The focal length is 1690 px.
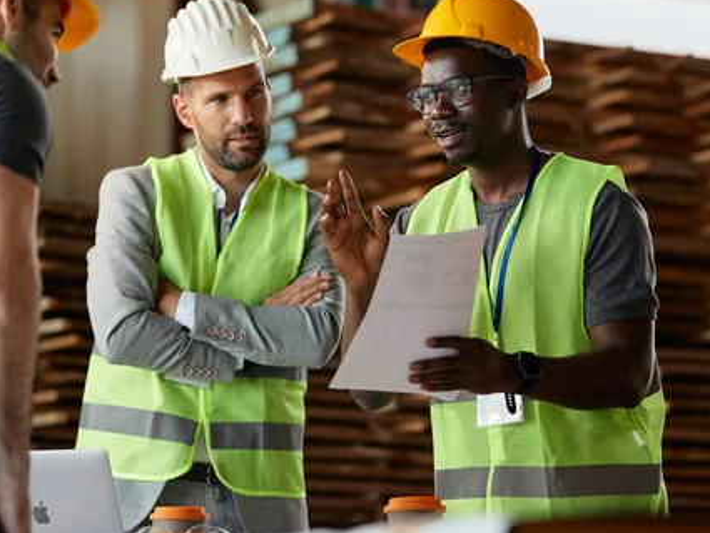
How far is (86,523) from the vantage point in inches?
138

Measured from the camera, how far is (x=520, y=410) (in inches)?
158

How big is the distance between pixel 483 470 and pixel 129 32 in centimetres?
1271

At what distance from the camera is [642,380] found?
155 inches

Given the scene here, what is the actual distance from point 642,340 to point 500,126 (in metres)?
0.70

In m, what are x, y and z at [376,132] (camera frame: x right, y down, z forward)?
(0.10, -0.63, 7.94)

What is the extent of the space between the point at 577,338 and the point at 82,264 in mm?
5558

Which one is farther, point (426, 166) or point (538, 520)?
point (426, 166)

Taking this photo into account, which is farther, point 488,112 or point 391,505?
point 488,112

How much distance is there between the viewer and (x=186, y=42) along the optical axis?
4.75 metres

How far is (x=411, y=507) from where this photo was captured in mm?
3433

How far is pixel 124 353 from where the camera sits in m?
4.42

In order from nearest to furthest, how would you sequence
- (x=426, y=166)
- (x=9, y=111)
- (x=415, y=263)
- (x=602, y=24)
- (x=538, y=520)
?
(x=538, y=520) < (x=9, y=111) < (x=415, y=263) < (x=426, y=166) < (x=602, y=24)

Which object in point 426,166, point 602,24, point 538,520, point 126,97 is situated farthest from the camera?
point 126,97

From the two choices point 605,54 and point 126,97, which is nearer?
point 605,54

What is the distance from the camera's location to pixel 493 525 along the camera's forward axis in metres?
1.94

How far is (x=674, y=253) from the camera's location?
8511 mm

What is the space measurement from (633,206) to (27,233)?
1.76 meters

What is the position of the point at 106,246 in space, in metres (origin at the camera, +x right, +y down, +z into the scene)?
(-0.67, -0.05, 4.56)

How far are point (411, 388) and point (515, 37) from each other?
110 centimetres

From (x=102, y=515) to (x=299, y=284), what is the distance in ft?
4.09

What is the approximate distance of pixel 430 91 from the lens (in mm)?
4330

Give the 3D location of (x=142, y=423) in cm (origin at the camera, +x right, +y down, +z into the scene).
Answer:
(-55, 41, 442)
